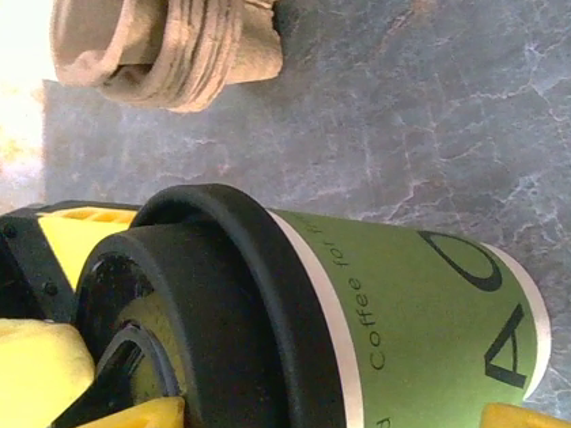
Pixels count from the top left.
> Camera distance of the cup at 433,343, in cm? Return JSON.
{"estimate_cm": 11.1}
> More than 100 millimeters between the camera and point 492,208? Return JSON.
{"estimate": true}
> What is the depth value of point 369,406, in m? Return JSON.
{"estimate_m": 0.094}
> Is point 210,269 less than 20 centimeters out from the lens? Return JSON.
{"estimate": true}
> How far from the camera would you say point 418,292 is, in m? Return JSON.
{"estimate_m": 0.117}
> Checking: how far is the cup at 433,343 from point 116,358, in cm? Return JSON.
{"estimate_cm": 6.8}
